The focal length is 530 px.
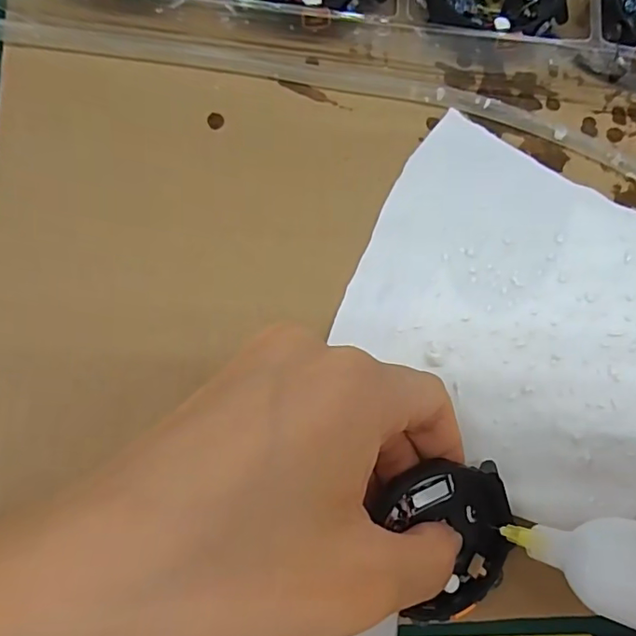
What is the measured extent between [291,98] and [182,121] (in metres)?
0.040

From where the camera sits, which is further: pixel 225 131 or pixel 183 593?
pixel 225 131

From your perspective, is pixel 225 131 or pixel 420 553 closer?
pixel 420 553

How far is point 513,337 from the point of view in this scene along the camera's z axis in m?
0.185

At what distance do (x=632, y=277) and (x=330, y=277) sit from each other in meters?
0.113

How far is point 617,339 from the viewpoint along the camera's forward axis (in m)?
0.184

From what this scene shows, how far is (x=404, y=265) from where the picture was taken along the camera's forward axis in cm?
19.3

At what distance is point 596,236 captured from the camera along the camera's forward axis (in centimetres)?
19.1

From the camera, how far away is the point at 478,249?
19.4 cm

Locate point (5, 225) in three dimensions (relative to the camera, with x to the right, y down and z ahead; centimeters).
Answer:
(-10.1, -2.9, 19.9)

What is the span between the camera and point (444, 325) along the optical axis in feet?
0.610

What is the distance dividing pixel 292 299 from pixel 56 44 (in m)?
0.122

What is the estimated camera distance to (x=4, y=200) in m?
0.201

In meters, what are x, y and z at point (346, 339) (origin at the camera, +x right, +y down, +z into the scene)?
(0.011, 0.008, 0.184)

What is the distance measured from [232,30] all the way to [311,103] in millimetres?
38

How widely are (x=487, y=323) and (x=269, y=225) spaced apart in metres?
0.085

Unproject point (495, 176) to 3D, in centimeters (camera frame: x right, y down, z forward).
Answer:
(6.7, -5.3, 19.9)

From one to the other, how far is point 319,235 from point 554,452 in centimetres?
11.4

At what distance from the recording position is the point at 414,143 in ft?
0.672

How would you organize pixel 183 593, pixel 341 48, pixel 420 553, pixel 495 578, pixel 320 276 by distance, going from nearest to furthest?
pixel 183 593, pixel 420 553, pixel 495 578, pixel 320 276, pixel 341 48

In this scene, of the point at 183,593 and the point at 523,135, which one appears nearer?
the point at 183,593

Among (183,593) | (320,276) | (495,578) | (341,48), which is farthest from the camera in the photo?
(341,48)

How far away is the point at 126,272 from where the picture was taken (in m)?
0.194
